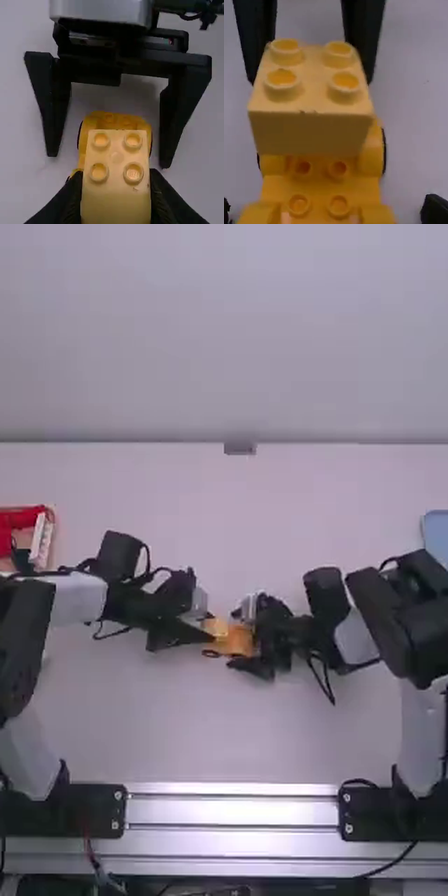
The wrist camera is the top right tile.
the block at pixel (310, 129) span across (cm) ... 3.1
